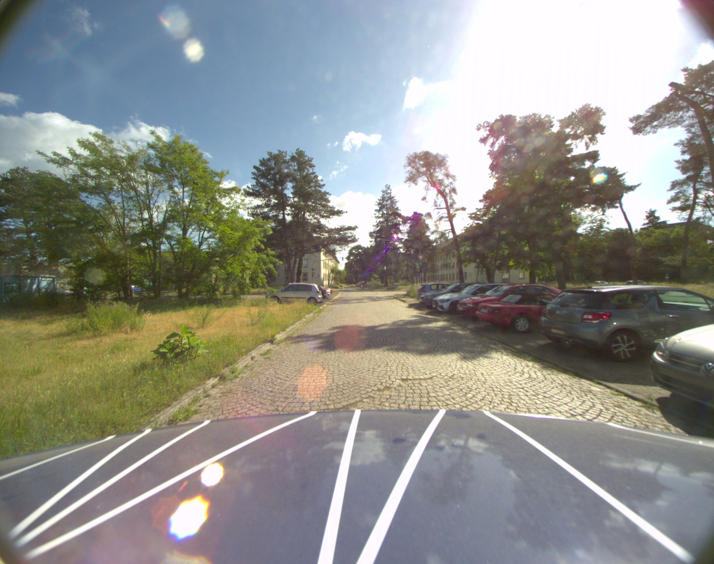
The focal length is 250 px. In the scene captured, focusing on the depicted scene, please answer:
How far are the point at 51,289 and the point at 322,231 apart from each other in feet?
81.3

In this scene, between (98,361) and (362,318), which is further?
(362,318)

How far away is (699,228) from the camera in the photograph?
37.2 m

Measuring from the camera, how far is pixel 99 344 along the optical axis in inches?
257

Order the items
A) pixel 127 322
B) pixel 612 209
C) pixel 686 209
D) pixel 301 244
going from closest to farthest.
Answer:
pixel 127 322 → pixel 612 209 → pixel 301 244 → pixel 686 209

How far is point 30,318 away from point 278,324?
10352 millimetres

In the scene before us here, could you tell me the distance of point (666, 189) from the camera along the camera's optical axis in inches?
1562

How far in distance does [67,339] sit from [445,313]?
13.3 m

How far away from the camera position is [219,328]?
9231 mm

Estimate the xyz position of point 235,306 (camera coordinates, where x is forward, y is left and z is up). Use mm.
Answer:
(14306, 7002, -1257)

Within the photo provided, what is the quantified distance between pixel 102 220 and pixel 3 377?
48.0ft

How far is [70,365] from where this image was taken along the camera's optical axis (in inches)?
194

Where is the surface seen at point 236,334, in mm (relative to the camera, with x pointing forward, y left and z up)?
(7836, 3822, -1543)

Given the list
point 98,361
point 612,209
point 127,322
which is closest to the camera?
point 98,361

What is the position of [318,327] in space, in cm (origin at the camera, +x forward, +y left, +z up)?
(941, 148, -161)

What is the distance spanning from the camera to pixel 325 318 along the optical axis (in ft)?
39.2

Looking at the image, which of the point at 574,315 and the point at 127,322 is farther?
the point at 127,322

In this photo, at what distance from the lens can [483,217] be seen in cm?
3930

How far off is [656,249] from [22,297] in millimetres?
121892

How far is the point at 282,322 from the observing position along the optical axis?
32.8ft

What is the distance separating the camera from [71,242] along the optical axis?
504 inches

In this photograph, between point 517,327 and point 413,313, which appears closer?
point 517,327

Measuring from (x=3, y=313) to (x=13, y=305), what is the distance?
0.70 meters
